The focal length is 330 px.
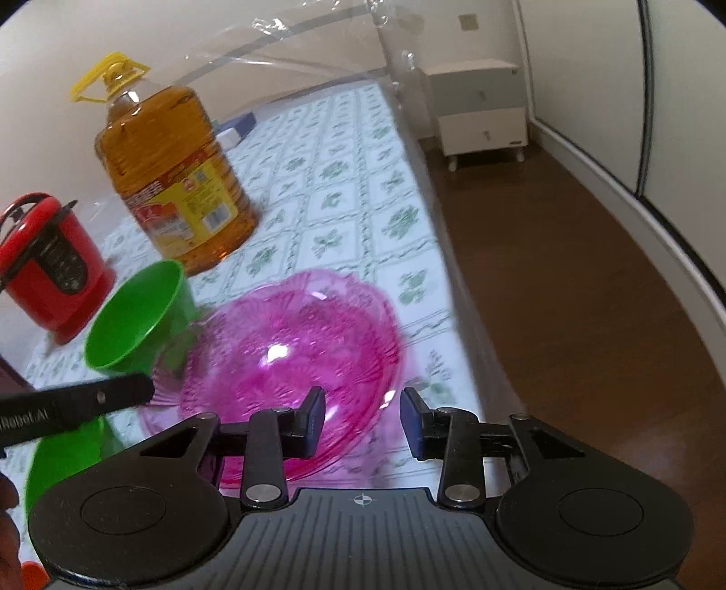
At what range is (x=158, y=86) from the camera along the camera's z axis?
0.31m

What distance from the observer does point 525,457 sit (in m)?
0.07

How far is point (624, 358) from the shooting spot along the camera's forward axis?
0.66 meters

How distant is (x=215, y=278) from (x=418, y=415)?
39.1 cm

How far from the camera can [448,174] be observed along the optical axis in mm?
1412

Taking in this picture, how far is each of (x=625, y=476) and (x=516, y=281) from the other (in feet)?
3.21

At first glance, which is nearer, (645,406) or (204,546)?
(204,546)

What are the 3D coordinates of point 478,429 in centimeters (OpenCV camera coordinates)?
(3.2, 3.1, 8.4)

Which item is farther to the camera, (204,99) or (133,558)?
(204,99)

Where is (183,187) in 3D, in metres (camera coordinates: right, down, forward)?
(-0.230, -0.164, 0.376)

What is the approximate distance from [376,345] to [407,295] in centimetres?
8.4

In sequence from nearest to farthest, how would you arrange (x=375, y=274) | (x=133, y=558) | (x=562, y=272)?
1. (x=133, y=558)
2. (x=375, y=274)
3. (x=562, y=272)

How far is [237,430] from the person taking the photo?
87 mm

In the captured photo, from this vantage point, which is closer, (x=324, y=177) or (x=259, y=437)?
(x=259, y=437)

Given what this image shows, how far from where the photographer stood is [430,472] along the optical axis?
18.9 cm

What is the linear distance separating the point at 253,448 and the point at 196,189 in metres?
0.42

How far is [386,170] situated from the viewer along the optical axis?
0.46 m

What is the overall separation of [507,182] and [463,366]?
1319 millimetres

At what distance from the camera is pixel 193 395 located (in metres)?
0.24

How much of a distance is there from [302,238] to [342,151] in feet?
0.86

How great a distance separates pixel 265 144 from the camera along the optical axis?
0.80 metres

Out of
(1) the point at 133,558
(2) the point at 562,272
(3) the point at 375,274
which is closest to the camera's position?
(1) the point at 133,558

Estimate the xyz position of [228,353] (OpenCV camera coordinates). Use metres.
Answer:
(-0.112, 0.033, 0.272)
